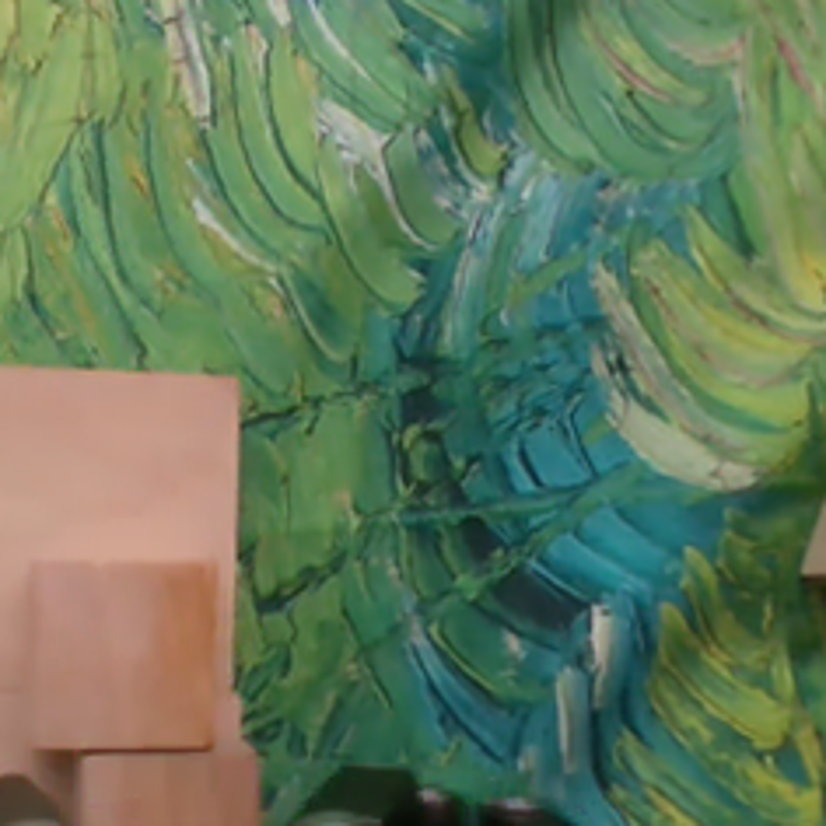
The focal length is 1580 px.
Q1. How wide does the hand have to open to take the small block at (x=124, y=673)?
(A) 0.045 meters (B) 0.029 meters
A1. (B) 0.029 meters

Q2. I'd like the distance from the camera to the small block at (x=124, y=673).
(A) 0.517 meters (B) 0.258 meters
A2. (B) 0.258 meters

